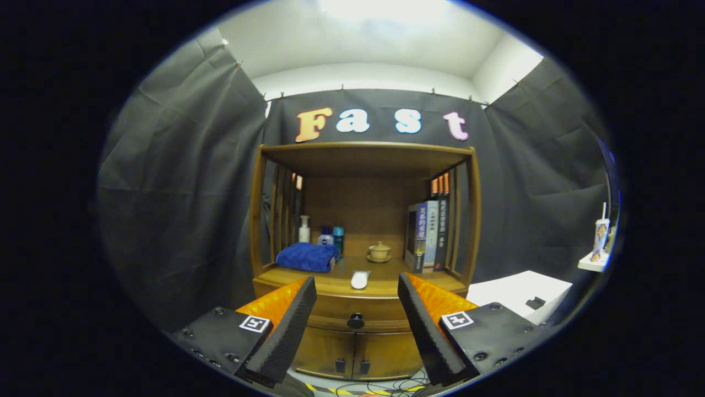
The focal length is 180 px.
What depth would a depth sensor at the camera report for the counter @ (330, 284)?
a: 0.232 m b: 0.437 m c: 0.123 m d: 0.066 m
b
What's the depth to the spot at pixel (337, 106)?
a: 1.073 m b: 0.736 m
a
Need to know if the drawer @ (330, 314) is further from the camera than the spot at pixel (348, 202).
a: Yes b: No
b
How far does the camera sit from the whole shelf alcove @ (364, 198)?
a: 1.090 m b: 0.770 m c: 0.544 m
b
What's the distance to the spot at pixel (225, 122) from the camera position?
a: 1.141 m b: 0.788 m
b
